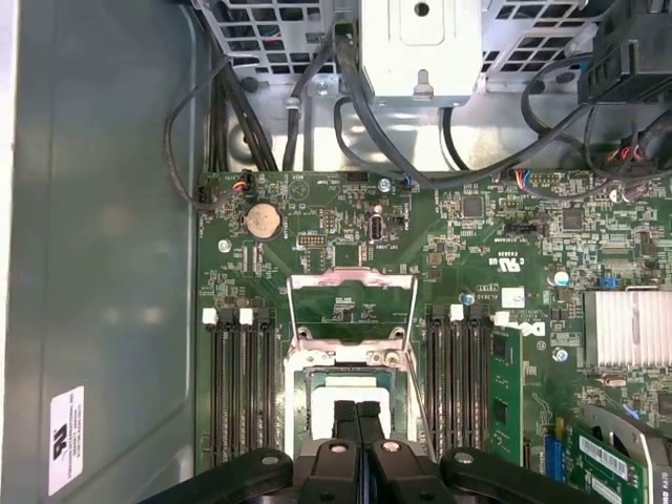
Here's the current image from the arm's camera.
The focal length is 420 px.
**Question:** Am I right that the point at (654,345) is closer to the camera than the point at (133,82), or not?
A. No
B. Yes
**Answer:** A. No

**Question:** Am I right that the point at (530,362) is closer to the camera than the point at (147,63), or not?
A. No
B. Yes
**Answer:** A. No

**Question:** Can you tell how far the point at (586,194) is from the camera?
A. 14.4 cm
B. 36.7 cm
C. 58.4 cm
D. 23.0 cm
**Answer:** D. 23.0 cm

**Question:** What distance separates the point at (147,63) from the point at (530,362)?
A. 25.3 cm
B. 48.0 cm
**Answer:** A. 25.3 cm

